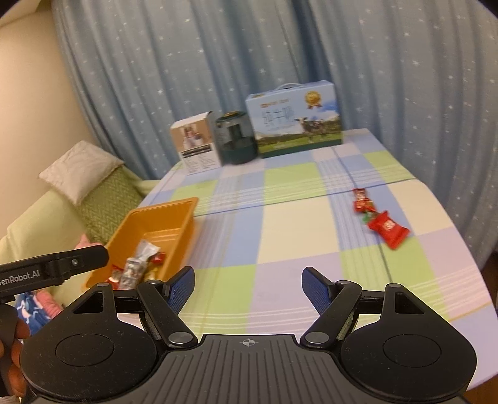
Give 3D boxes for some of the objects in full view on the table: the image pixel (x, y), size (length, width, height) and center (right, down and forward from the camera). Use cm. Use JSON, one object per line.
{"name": "red snack packet", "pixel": [393, 234], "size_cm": [6.4, 4.5, 3.0], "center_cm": [24.3, 4.7, 35.3]}

